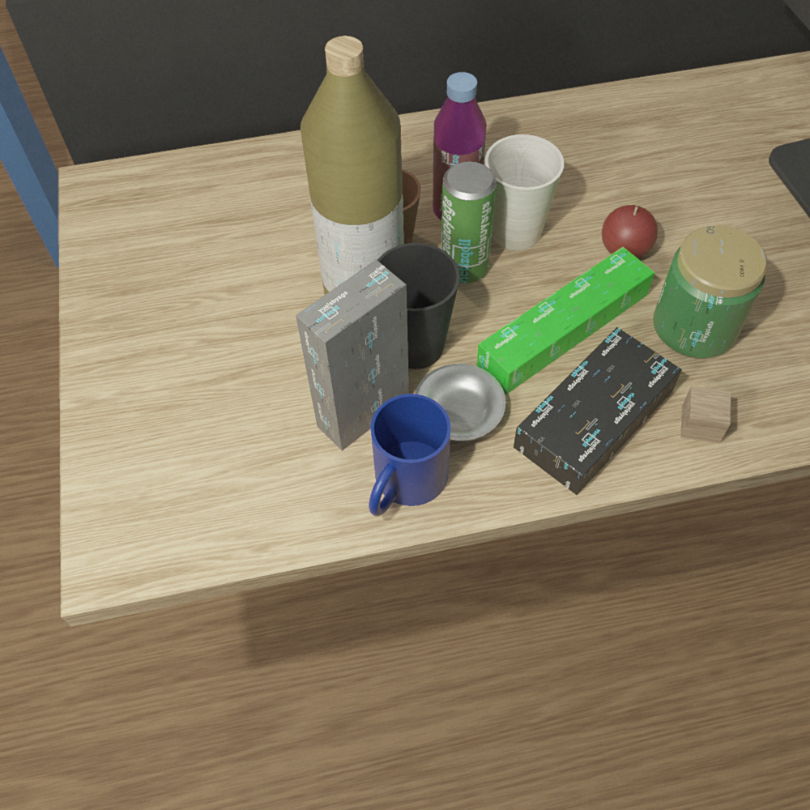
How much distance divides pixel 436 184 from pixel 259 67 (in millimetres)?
344

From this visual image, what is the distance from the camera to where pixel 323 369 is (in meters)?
0.77

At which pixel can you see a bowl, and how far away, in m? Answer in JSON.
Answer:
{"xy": [466, 398], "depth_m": 0.903}

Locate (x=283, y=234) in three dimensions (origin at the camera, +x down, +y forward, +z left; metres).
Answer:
(-0.196, 1.032, 0.139)

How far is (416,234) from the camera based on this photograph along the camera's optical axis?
3.374 feet

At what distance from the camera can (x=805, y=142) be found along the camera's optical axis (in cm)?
108.4

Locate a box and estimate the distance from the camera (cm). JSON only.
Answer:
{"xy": [355, 351], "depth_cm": 77.0}

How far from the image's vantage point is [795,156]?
1.07 meters

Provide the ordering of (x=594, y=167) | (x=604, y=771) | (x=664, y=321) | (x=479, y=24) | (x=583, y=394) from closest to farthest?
1. (x=583, y=394)
2. (x=664, y=321)
3. (x=594, y=167)
4. (x=479, y=24)
5. (x=604, y=771)

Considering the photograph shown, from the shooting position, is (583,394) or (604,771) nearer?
(583,394)

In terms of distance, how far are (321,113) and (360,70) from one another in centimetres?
4.9

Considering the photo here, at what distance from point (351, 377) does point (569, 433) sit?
8.34 inches

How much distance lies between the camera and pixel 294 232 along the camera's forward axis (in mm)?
1033

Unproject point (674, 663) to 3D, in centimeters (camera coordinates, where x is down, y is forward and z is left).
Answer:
(47.4, 164.2, -49.3)

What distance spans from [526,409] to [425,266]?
0.17m

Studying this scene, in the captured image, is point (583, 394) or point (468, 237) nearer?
point (583, 394)

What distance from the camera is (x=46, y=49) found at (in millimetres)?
1090

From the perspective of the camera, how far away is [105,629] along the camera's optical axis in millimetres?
1694

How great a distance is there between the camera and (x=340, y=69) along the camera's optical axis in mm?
719
